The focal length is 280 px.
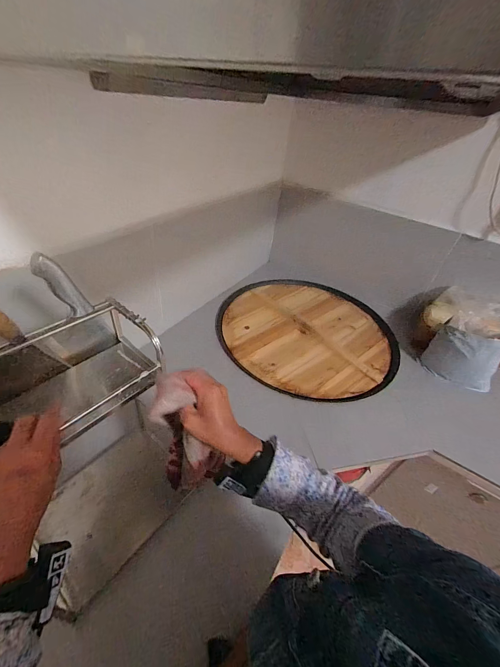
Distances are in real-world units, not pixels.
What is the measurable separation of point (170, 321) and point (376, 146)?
114.8 centimetres

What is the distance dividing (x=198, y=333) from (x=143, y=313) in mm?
215

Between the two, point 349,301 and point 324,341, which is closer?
point 324,341

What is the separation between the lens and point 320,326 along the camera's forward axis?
3.686ft

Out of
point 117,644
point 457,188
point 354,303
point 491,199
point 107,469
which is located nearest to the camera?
point 117,644

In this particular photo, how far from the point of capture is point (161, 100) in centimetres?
71.8

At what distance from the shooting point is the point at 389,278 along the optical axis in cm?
142.7

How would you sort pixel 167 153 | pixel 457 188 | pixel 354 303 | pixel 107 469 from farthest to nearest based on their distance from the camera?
pixel 354 303 → pixel 457 188 → pixel 167 153 → pixel 107 469

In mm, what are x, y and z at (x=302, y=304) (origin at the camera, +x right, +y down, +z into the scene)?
(233, -131, 1256)

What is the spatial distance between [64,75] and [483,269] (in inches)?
51.25

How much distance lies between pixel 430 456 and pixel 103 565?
35.32 inches

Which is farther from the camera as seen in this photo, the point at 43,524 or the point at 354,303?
the point at 354,303

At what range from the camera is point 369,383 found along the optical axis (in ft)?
3.055

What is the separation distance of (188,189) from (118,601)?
101.7 centimetres

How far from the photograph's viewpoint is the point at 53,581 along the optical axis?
31.0 centimetres

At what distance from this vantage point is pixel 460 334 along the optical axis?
0.879 m

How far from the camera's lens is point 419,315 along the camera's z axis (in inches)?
43.68

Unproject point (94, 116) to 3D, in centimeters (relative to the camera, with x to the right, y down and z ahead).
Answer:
(-32.8, -45.9, 59.5)

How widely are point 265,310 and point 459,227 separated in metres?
0.790

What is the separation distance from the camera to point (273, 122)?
1176 mm

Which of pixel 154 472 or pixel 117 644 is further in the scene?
pixel 154 472

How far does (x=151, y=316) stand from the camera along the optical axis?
3.065ft

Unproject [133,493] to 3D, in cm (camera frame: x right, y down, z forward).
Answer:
(-25.9, 35.6, 62.5)
